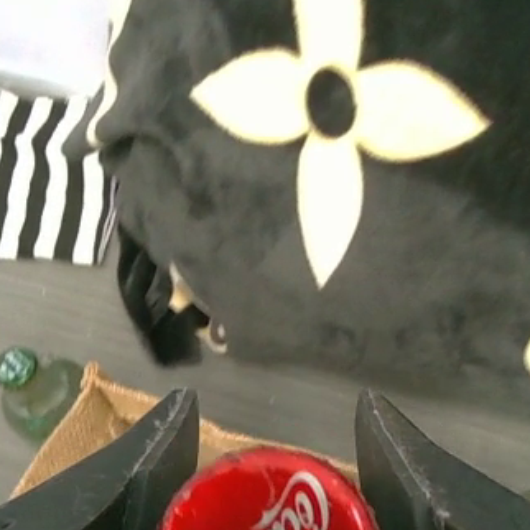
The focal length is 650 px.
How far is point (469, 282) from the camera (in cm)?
37.2
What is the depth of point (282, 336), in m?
0.453
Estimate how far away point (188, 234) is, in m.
0.427
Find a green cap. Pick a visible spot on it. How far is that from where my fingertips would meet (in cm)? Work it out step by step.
Where the fingertips would meet: pixel (276, 405), depth ~ 14.9 cm
Green cap: pixel (18, 362), depth ~ 39.5 cm
Ahead = object depth - fingertip depth = 39.5 - 14.9 = 24.6 cm
Right of the fingertips ~ -16.1 cm
Down from the fingertips ~ 0.3 cm
Straight-line distance = sqrt(ahead**2 + right**2 + down**2) = sqrt(24.6**2 + (-16.1)**2 + 0.3**2) = 29.4 cm
